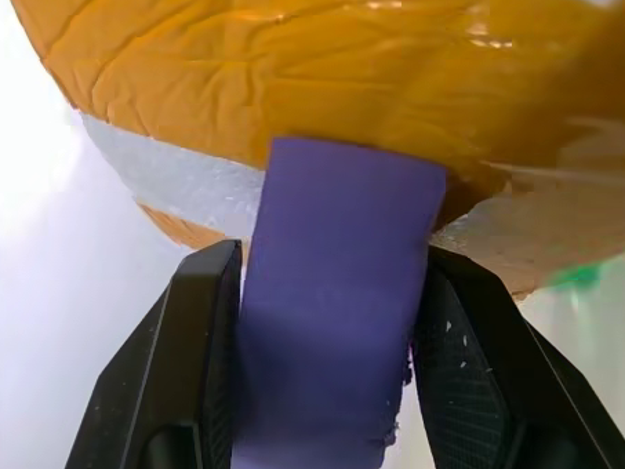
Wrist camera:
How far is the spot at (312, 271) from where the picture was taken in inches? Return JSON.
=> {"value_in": 3.2}
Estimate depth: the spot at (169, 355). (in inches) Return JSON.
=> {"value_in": 2.7}
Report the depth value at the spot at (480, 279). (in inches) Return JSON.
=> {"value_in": 3.3}
